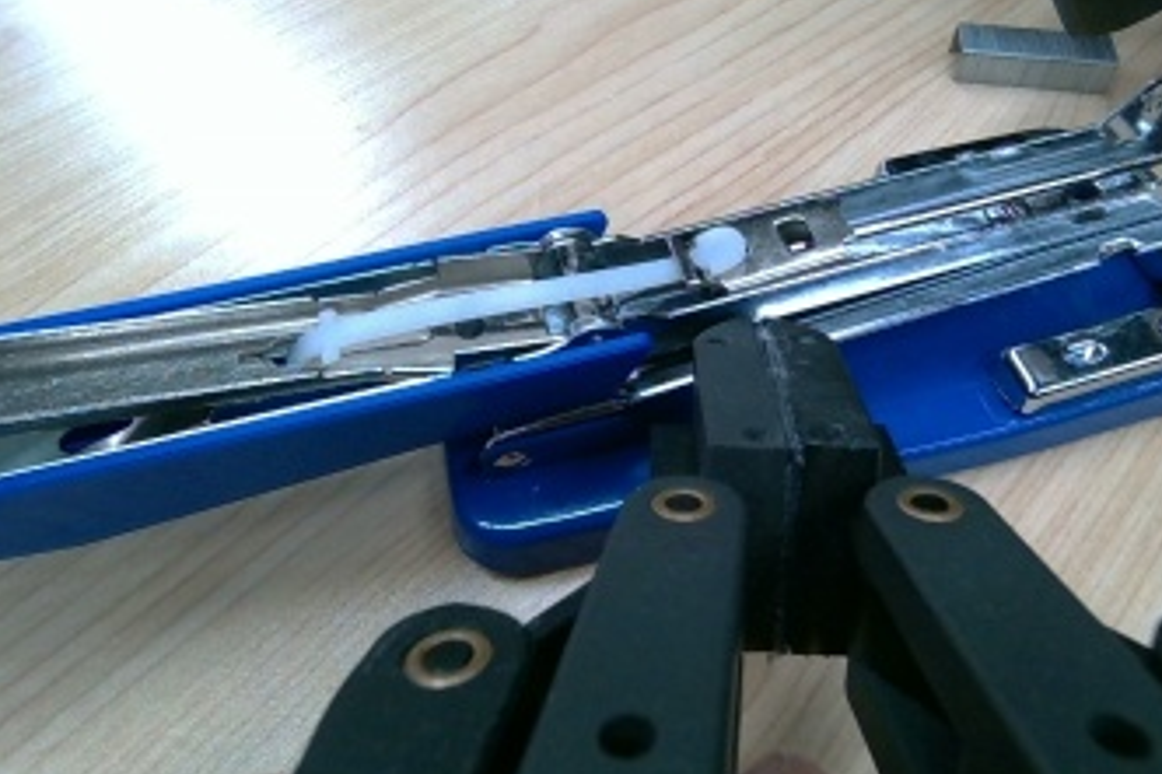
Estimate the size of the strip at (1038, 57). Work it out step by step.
Physical size ≈ 3.7 cm
Edge pixels: (950, 50), (1117, 65)
Size in the image = √((1117 - 950)² + (65 - 50)²) = 168 px
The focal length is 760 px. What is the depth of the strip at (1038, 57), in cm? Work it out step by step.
Depth = focal length · physical size / size in the image = 760 · 3.7 / 168 = 16.7 cm
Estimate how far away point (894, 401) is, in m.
0.12
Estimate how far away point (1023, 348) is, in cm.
11.4
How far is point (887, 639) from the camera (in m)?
0.07
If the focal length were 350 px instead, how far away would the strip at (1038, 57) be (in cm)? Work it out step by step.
Depth = focal length · physical size / size in the image = 350 · 3.7 / 168 = 7.7 cm
